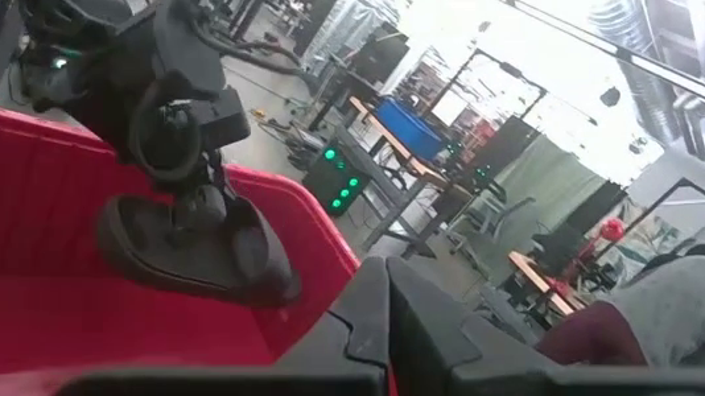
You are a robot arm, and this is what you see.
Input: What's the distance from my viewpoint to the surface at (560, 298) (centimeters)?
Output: About 298.2 cm from the camera.
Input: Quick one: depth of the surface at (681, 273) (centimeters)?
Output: Maybe 231.6 cm.
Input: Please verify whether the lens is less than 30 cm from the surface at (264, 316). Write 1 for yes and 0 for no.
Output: 0
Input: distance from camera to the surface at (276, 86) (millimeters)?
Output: Roughly 5785 mm.
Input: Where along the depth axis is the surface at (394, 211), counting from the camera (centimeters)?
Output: 389.3 cm, roughly.
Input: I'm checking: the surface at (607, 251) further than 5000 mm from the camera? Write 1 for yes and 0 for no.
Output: 0
